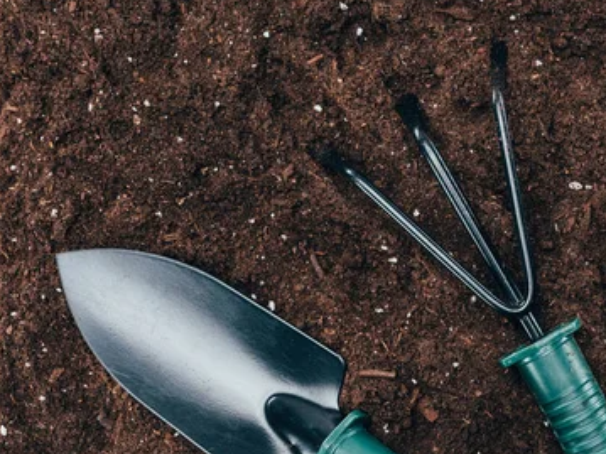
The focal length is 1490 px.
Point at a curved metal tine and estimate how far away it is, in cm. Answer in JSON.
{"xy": [508, 162], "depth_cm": 62.1}
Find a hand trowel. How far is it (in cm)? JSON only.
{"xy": [281, 412], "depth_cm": 62.4}
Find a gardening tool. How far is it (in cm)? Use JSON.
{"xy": [546, 356], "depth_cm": 59.7}
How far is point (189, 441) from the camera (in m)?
0.638
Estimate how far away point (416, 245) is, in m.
0.644
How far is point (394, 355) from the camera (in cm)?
64.2
